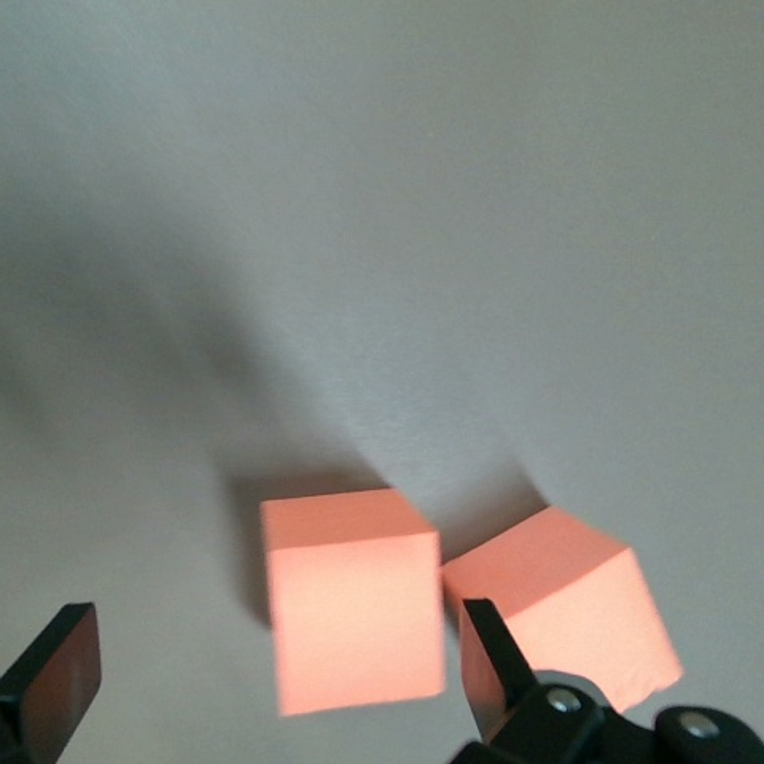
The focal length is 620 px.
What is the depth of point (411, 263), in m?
0.27
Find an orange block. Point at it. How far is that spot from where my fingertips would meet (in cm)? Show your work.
Where the fingertips would meet: pixel (281, 608), depth: about 16.4 cm
Orange block: pixel (352, 557), depth: about 22.0 cm
Ahead = object depth - fingertip depth = 22.0 - 16.4 = 5.6 cm
Right of the fingertips: about 2.2 cm
Down from the fingertips: about 0.2 cm
Distance = sqrt(ahead^2 + right^2 + down^2) = sqrt(5.6^2 + 2.2^2 + 0.2^2) = 6.0 cm
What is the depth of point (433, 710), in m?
0.29
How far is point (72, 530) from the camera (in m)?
0.26
